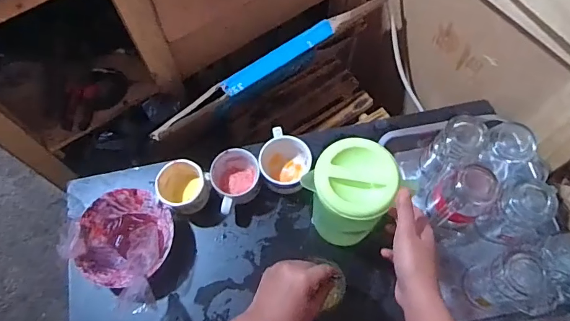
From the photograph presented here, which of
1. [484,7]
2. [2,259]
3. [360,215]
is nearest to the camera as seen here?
[360,215]

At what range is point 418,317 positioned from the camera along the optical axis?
1.471 feet

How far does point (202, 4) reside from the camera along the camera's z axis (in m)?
0.80

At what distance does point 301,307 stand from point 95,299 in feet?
1.27

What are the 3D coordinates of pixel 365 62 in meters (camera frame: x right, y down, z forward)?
(0.203, -0.246, 1.080)

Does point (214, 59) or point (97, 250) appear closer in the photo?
point (97, 250)

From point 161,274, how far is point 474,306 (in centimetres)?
50.5

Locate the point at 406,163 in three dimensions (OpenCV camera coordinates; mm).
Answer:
(220, 5, 783)

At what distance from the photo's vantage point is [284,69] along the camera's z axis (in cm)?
95.5

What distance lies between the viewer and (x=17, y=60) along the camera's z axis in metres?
0.91

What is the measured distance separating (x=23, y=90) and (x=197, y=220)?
526mm

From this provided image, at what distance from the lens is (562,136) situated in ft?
2.32

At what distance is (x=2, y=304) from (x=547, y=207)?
166.8 centimetres

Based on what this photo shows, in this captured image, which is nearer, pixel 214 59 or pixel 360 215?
pixel 360 215

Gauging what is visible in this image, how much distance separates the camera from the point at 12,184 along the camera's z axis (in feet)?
5.24

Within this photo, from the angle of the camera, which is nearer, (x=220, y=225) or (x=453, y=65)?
(x=220, y=225)

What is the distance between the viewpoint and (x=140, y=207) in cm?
72.6

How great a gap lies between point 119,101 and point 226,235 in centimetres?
35.7

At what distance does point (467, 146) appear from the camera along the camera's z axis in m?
0.67

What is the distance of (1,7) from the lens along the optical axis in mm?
562

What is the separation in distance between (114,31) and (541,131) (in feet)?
2.78

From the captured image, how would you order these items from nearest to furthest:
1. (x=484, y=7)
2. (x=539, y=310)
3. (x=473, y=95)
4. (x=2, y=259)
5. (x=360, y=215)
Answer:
(x=360, y=215) < (x=539, y=310) < (x=484, y=7) < (x=473, y=95) < (x=2, y=259)

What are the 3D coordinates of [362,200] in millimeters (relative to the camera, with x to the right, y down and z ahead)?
(98, 50, 544)
